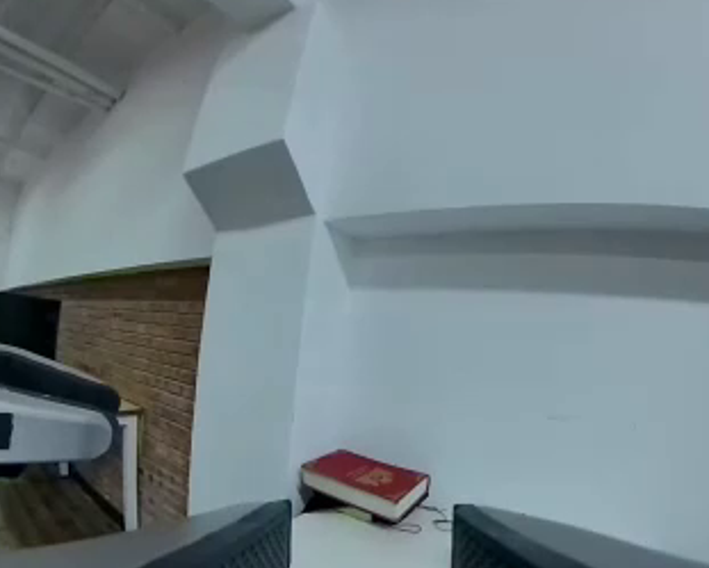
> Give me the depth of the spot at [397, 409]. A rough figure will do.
32 in
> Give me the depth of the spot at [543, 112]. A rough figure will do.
25 in
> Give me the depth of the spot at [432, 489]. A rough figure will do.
28 in
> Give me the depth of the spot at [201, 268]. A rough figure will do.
53 in
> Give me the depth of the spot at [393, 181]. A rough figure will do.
31 in
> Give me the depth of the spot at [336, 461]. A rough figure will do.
30 in
